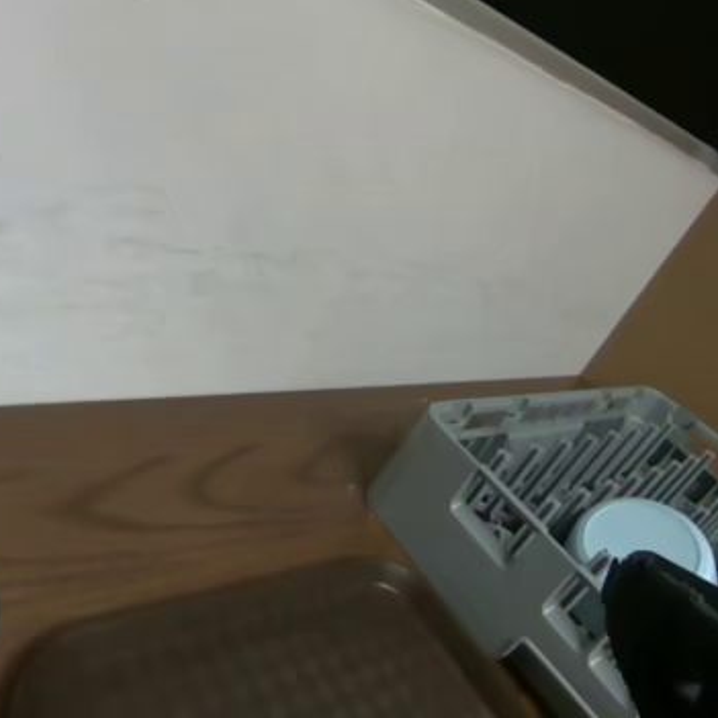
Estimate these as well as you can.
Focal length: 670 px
How deep is the brown tray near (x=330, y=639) relative to the fingertips, in the gripper's pointing direction (centimeters)? Reply in plain English.
Answer:
Depth-wise, along the approach, the brown tray lies in front of the fingers by 23.4 centimetres.
In the photo, does the brown tray appear to the left of the hand? Return a boolean.
Answer:
false
